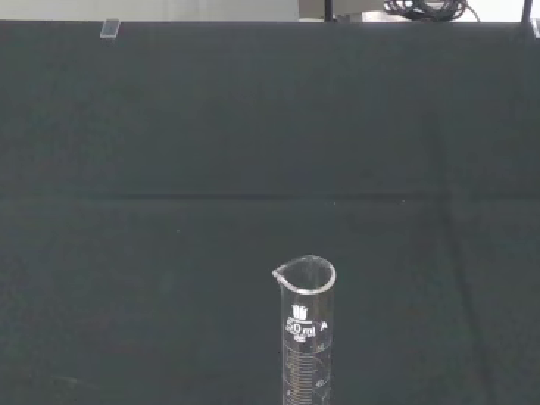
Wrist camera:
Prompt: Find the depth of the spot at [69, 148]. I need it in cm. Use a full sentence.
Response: The camera is separated from the spot at [69, 148] by 85.9 centimeters.

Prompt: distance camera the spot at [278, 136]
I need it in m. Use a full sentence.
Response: Relative to the camera, the spot at [278, 136] sits at a depth of 0.873 meters.

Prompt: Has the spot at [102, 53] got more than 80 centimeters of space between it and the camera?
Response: Yes

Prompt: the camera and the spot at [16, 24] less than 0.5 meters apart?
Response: No

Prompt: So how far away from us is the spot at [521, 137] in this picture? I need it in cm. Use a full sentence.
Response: The spot at [521, 137] appears at a camera distance of 86.8 centimeters.

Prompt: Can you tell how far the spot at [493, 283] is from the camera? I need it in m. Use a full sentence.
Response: Relative to the camera, the spot at [493, 283] sits at a depth of 0.709 meters.

